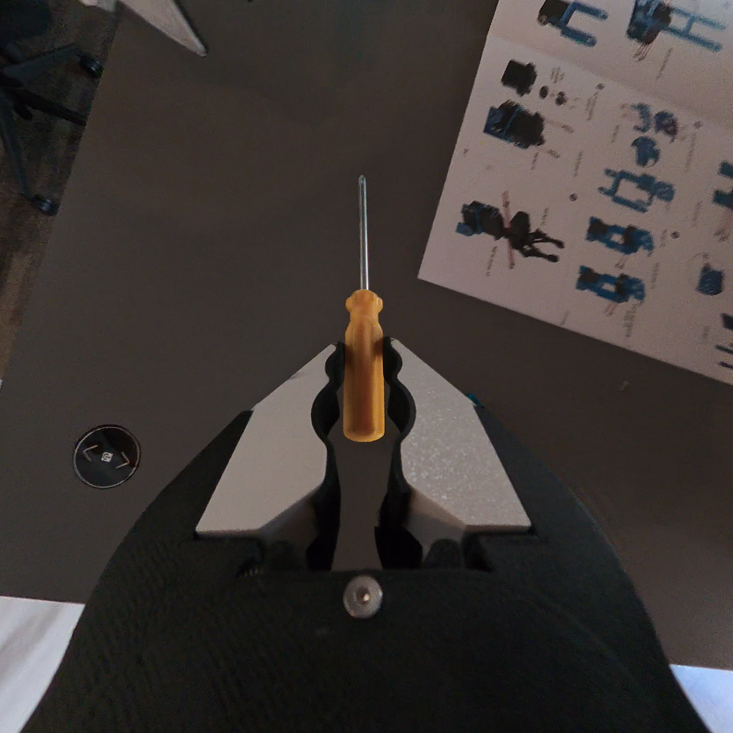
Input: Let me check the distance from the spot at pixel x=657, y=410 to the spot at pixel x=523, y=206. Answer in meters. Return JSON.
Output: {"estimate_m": 0.171}
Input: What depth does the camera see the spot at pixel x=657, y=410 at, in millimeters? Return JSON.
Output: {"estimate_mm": 221}
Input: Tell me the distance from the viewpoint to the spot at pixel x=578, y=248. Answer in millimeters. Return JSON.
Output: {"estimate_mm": 233}
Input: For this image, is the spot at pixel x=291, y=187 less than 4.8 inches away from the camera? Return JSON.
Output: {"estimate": false}
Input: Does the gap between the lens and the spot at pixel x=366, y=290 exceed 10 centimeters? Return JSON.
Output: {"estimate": true}
